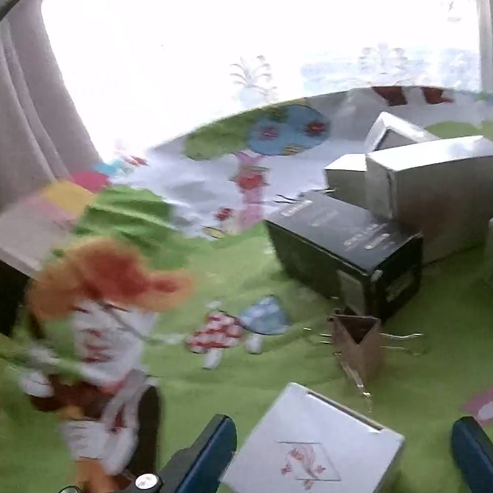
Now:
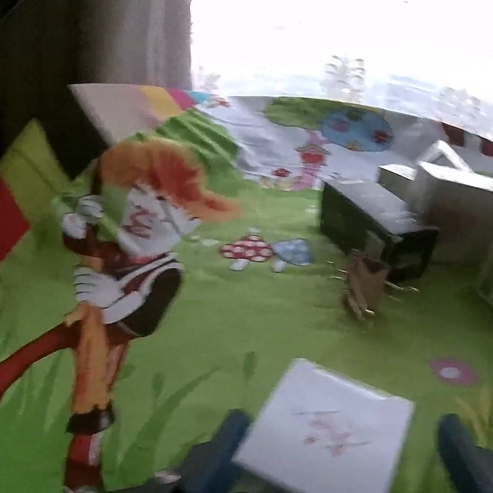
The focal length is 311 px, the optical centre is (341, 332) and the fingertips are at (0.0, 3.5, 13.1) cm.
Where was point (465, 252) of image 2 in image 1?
[457, 237]
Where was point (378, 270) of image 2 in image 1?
[367, 330]
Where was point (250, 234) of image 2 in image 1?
[212, 311]
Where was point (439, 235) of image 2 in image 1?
[424, 240]
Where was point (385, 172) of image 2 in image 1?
[333, 172]
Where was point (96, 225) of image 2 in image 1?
[56, 372]
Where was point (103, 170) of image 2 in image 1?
[36, 311]
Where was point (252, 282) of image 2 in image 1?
[233, 376]
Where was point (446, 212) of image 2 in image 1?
[419, 205]
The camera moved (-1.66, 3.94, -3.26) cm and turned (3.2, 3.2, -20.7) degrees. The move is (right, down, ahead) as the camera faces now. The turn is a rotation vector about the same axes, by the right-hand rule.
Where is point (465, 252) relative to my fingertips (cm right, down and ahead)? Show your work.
In image 1: (457, 237)
Lens distortion: too large to triangulate
Depth by eye: about 21.3 cm
Right of the camera: about 9.2 cm
Down from the camera: about -6.0 cm
Offset = (right, down, depth) - fingertips = (9.2, -6.0, 21.3) - (0.0, 3.5, 13.1) = (9.2, -9.5, 8.2) cm
Is that point where the fingertips would close? no
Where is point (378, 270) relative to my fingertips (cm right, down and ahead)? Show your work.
In image 1: (367, 330)
Lens distortion: small
Corrected for the turn = (367, 330) rotated by (-3.2, -3.2, 20.7) degrees = (346, 353)
Shift in y = 353 - 270 = 83 px
Pixels from centre = 353 - 332 = 21 px
Depth = (focal length * move down - pixels from centre * move ahead) / shift = (311 * 3.94 - 21 * (-3.26)) / 83 = (1225.34 - (-68.46)) / 83 = 1293.8 / 83 = 15.6 cm
Right of the camera = (x - centre x) * depth / focal length = (378 - 341) * 15.6 / 311 = 1.9 cm
Down from the camera = (y - centre y) * depth / focal length = (270 - 332) * 15.6 / 311 = -3.1 cm
Offset = (right, down, depth) - fingertips = (1.9, -3.1, 15.6) - (0.0, 3.5, 13.1) = (1.9, -6.6, 2.5) cm
Is that point where the fingertips would close? no
